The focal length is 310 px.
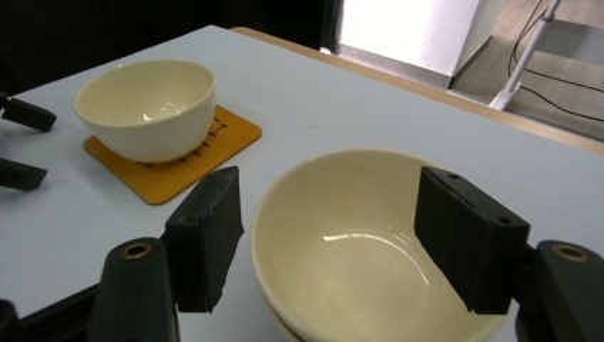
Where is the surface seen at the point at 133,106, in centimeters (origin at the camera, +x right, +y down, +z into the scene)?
(-17.8, -6.8, 32.5)

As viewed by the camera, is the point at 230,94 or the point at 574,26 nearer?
the point at 230,94

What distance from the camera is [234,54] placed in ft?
1.621

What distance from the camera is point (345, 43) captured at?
2.020m

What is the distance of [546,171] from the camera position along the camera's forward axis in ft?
1.004

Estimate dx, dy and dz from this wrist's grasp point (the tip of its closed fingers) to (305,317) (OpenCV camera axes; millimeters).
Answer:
(-6, 83, 76)

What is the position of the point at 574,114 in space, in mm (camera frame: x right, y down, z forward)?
(1418, -290, 1596)

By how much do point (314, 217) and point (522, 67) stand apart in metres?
1.826

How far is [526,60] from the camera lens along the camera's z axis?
1.531 m

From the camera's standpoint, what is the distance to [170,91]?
337mm

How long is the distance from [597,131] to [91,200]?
2.039 metres

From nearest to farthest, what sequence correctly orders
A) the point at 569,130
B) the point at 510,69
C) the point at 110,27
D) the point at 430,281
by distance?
the point at 430,281, the point at 110,27, the point at 569,130, the point at 510,69

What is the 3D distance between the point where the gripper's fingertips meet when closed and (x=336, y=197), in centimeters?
11.2

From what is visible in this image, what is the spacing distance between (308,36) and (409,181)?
144.9 cm

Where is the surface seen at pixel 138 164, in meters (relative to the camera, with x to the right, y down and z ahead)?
(-0.158, -0.006, 0.300)

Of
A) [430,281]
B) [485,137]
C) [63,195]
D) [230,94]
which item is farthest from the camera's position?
[230,94]

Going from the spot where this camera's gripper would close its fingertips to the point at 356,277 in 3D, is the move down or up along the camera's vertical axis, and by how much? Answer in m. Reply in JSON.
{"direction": "down", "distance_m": 0.067}

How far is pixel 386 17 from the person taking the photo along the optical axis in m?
1.767

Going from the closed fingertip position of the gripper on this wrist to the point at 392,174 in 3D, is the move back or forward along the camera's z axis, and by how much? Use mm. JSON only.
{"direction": "forward", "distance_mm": 103}

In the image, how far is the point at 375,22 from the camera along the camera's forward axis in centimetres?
182.4

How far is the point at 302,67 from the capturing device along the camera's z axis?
0.463 meters

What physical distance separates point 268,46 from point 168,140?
321 millimetres

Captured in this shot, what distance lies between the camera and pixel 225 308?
206 millimetres

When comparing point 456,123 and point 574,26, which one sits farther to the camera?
point 574,26

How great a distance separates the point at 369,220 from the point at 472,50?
78.71 inches

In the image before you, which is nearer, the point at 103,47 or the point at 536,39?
the point at 103,47

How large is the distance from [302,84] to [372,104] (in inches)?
3.96
